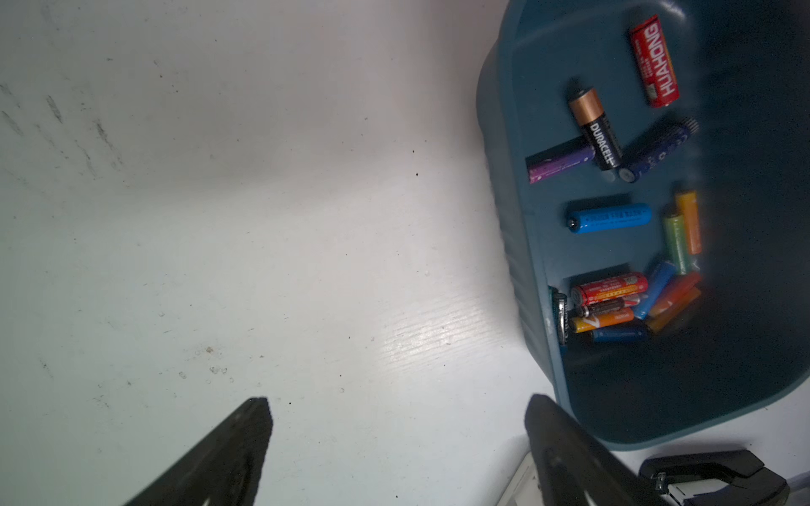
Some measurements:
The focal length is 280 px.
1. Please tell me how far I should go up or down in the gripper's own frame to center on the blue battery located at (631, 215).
2.3 cm up
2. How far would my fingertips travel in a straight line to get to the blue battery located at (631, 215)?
about 19.0 cm
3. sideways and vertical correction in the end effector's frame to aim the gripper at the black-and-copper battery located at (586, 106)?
11.0 cm to the right / 8.3 cm up
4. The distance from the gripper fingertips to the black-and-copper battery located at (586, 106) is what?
about 18.6 cm
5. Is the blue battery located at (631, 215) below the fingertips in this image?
no
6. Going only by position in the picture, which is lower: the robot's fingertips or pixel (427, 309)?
the robot's fingertips
